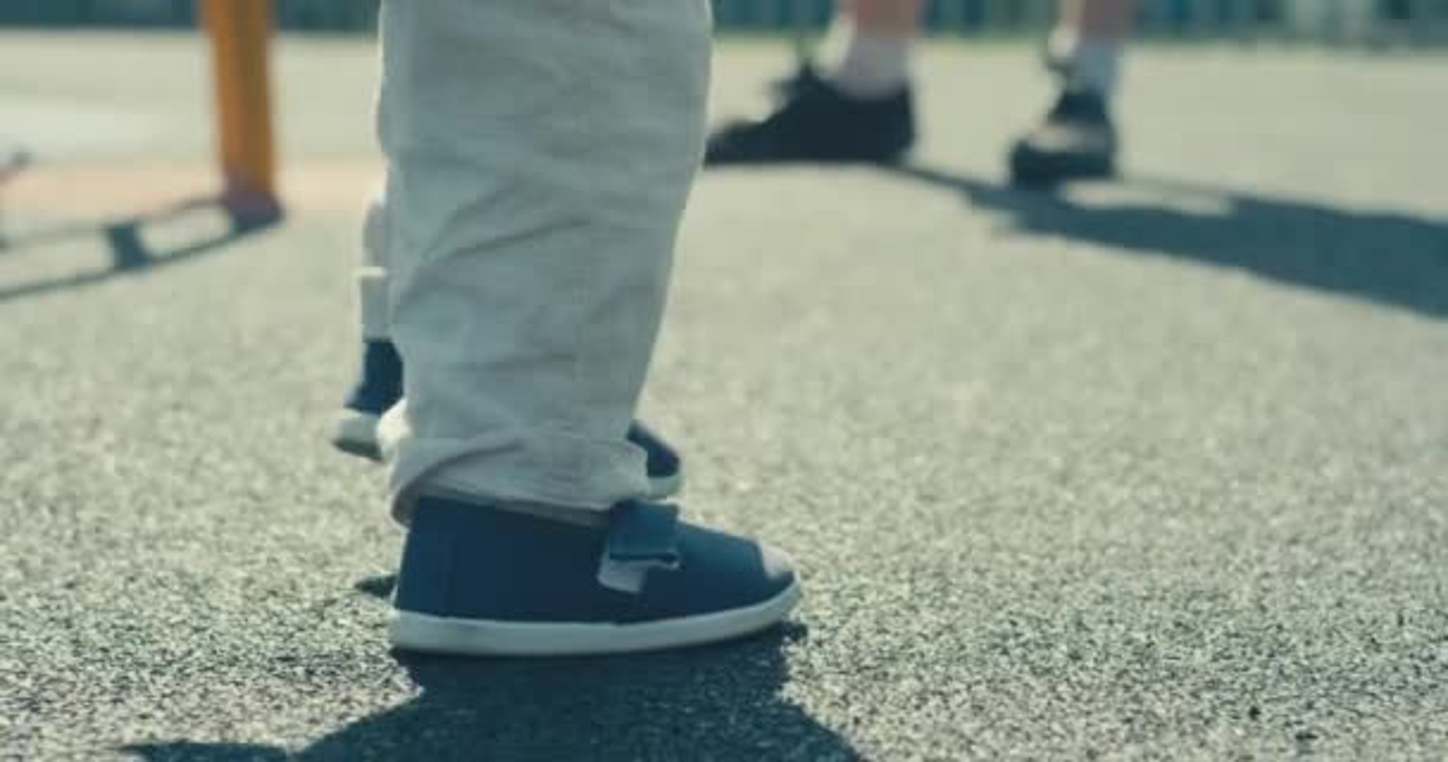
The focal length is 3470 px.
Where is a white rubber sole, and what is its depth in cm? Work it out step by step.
Position in the image: (579, 632)
Opposite edges: (394, 641), (799, 598)
Span in the image = √((799 - 394)² + (641 - 598)²) = 407 px
Physical span ≈ 17.1 cm
Distance = focal length · physical span / span in the image = 3470 · 17.1 / 407 = 145.8 cm
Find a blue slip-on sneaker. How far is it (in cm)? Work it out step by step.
Position in the image: (577, 582)
Opposite edges: (401, 582), (796, 586)
Span in the image = √((796 - 401)² + (586 - 582)²) = 395 px
Physical span ≈ 16.6 cm
Distance = focal length · physical span / span in the image = 3470 · 16.6 / 395 = 145.8 cm
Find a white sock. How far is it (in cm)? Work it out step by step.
Position in the image: (865, 63)
Opposite edges: (825, 51), (908, 75)
Span in the image = √((908 - 825)² + (75 - 51)²) = 86 px
Physical span ≈ 8.3 cm
Distance = focal length · physical span / span in the image = 3470 · 8.3 / 86 = 334.9 cm
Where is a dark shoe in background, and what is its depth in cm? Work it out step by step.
Position in the image: (820, 127)
Opposite edges: (710, 139), (913, 117)
Span in the image = √((913 - 710)² + (139 - 117)²) = 204 px
Physical span ≈ 19.5 cm
Distance = focal length · physical span / span in the image = 3470 · 19.5 / 204 = 331.7 cm
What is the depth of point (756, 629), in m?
1.492
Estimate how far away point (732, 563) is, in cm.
150.0
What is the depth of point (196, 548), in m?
1.620
